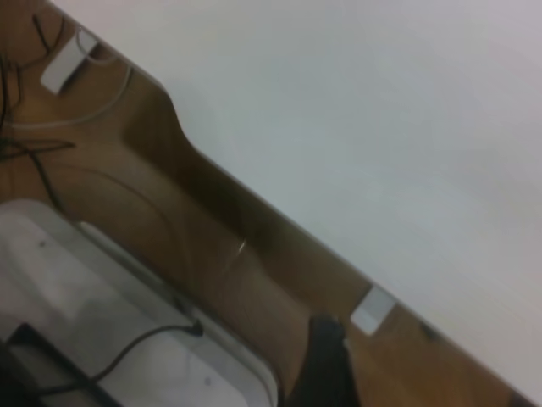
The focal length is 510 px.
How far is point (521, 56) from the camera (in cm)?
39.0
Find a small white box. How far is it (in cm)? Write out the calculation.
Pixel: (63, 64)
Opposite edges: (58, 53), (77, 69)
Size in the image = sqrt((77 - 58)**2 + (69 - 53)**2) = 25 px
True size ~ 6.9 cm
Depth = focal length * true size / size in the image = 510 * 6.9 / 25 = 140.8 cm
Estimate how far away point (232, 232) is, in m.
1.286
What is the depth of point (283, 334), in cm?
122.9
